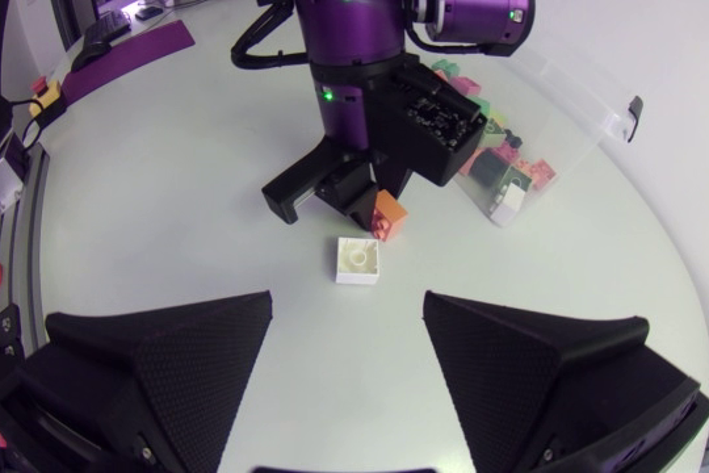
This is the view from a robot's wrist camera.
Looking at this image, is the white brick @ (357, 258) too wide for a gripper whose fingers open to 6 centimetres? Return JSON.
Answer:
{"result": false}
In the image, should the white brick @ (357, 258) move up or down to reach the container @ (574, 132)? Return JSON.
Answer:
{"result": "up"}
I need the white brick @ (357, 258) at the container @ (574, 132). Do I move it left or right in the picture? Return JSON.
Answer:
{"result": "right"}
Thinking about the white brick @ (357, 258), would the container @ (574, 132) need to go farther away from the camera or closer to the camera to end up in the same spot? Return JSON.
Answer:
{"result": "farther"}
